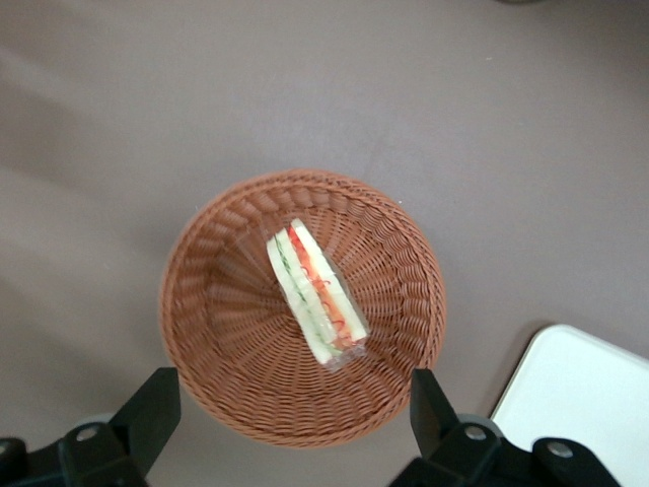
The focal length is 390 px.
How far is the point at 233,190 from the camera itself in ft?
1.258

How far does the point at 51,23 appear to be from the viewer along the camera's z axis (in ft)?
1.370

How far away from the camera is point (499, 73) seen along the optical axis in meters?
0.430

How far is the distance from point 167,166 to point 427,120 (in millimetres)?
293

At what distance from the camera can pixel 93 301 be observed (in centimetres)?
45.3

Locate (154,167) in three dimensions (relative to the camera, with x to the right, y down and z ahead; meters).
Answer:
(-0.192, -0.090, 0.436)

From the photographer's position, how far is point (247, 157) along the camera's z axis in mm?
437

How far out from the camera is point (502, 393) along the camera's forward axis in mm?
473

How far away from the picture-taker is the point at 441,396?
0.124m

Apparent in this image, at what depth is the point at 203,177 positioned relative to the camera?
0.438m

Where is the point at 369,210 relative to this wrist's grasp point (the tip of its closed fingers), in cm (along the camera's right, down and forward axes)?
(5.5, -9.1, 23.3)

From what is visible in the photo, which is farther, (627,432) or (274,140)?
(627,432)

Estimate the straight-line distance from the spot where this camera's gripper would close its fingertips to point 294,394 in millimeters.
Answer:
316

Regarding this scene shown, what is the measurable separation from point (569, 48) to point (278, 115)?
32.7 centimetres

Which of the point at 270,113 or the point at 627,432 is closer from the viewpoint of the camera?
the point at 270,113

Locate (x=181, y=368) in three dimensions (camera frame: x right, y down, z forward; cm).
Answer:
(-15.3, 12.6, 41.0)

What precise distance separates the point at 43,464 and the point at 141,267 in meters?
0.378

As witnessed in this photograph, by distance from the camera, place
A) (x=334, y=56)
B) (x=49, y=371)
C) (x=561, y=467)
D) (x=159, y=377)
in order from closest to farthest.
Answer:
(x=561, y=467)
(x=159, y=377)
(x=334, y=56)
(x=49, y=371)

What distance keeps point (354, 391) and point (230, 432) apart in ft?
0.530

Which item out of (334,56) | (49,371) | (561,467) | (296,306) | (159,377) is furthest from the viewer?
(49,371)

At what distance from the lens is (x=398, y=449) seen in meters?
0.479

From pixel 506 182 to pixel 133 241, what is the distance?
429 mm

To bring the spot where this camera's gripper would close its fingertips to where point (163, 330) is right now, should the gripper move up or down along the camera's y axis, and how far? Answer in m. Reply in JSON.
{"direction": "down", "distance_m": 0.031}

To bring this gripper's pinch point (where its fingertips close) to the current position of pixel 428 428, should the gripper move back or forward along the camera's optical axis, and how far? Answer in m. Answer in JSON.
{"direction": "back", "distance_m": 0.043}

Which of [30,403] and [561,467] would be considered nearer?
[561,467]

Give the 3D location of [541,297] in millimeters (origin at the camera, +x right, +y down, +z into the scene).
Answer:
(251, 57, 459)

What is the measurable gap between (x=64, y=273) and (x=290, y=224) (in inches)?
10.57
